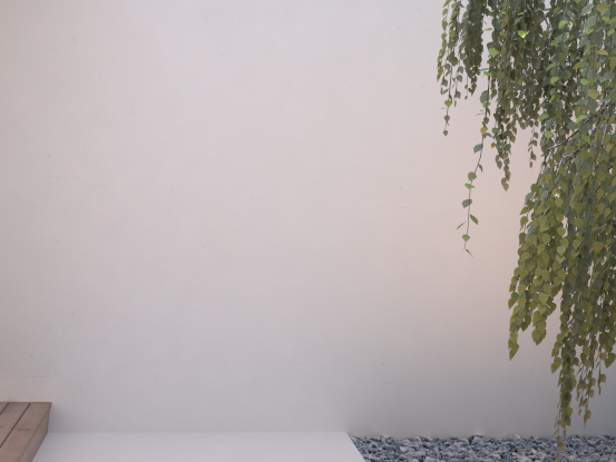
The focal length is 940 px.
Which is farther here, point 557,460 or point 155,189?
point 155,189

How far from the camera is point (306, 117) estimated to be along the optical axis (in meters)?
4.60

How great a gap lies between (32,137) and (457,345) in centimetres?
216

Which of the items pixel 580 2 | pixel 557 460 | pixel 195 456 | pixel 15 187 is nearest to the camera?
pixel 557 460

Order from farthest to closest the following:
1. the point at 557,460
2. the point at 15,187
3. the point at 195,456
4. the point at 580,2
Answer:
the point at 15,187 → the point at 195,456 → the point at 580,2 → the point at 557,460

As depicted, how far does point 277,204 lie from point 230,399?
941mm

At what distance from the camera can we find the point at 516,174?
4.74 m

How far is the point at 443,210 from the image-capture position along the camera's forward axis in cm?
470

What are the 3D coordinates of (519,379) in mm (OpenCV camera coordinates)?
(1103, 778, 4791)

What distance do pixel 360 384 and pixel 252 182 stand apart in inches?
44.1

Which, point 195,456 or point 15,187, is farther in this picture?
point 15,187

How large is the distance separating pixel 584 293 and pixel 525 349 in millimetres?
3045

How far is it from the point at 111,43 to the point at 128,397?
5.19ft

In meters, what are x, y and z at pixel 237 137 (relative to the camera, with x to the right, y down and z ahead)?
(-0.31, -0.43, 4.57)

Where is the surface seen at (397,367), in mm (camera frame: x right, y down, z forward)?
(454, 686, 4710)

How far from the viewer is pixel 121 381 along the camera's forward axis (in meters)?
4.56

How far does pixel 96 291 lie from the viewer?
4.53 meters

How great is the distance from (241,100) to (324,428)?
1.62 m

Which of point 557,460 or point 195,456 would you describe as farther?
point 195,456

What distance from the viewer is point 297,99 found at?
4591 millimetres

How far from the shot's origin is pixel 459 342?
4.74m

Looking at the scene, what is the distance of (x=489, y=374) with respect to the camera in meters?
4.77

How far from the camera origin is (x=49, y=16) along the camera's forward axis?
4.45 meters
